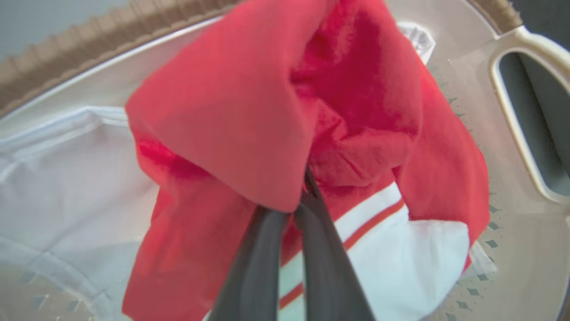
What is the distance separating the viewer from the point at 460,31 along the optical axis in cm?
12.2

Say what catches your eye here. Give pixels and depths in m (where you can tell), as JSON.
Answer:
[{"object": "basket", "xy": [512, 134], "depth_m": 0.129}, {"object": "grey floor", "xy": [26, 18]}, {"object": "white liner", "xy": [67, 169], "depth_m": 0.087}]

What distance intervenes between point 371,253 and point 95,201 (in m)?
0.13

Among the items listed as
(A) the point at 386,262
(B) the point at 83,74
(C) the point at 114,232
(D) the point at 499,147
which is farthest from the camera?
(D) the point at 499,147

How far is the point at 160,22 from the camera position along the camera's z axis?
0.07m

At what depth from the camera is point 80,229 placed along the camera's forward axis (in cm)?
10.2

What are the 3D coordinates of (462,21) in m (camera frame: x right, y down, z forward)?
(0.099, -0.073, 0.118)

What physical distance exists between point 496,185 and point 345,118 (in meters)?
0.13

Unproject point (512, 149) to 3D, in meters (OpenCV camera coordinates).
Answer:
(0.144, -0.001, 0.132)

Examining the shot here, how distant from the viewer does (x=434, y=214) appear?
0.11 metres

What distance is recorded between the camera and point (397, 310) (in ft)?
0.32

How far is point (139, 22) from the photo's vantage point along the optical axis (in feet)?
0.23

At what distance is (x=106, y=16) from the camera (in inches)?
2.55

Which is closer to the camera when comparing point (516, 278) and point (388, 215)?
point (388, 215)

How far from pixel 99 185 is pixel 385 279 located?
0.467 ft

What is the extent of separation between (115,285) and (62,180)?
0.08 metres

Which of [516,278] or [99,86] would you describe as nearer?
[99,86]

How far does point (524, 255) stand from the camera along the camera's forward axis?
0.14 m
